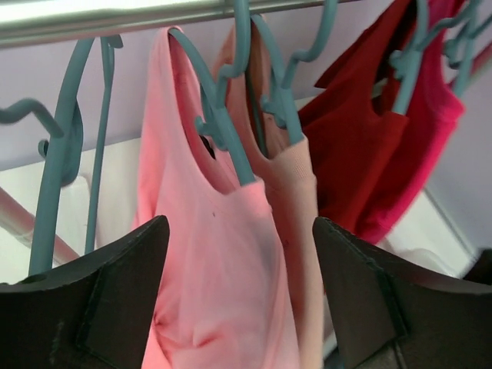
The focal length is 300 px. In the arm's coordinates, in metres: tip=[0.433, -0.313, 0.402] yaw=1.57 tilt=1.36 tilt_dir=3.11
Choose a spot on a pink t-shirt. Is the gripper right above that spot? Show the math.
Pink t-shirt: pixel (223, 314)
Where the gripper would land: (226, 260)
Offset right in the picture ≈ 0.001 m
Offset up in the picture ≈ -0.033 m
Picture right, in the arm's axes = (cos(yaw), sin(yaw)) = (cos(1.57), sin(1.57)) = (0.001, 1.000)
Picture up, in the arm's axes = (-sin(yaw), cos(yaw)) = (-1.000, 0.001)
Move = offset right × picture right + offset up × picture up = 0.001 × (0.001, 1.000) + (-0.033) × (-1.000, 0.001) = (0.033, 0.001) m
Goal = tip + move = (0.433, -0.313) + (0.033, 0.001) = (0.466, -0.312) m
Distance to move = √(0.033² + 0.001²) = 0.033 m
Lined up (within 0.02 m)? 0.033 ≥ 0.02, so no
